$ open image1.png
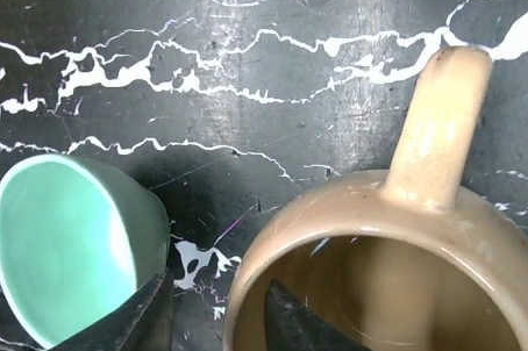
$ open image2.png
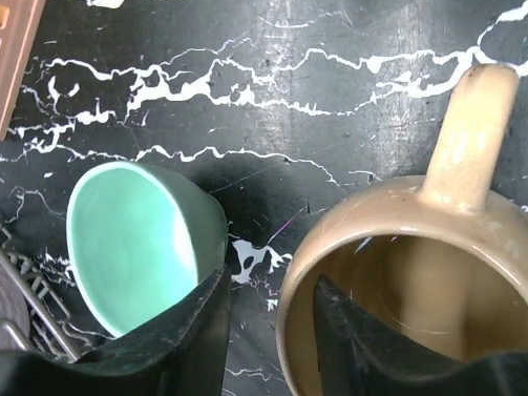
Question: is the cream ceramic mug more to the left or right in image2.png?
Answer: right

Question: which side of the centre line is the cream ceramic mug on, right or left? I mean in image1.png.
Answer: right

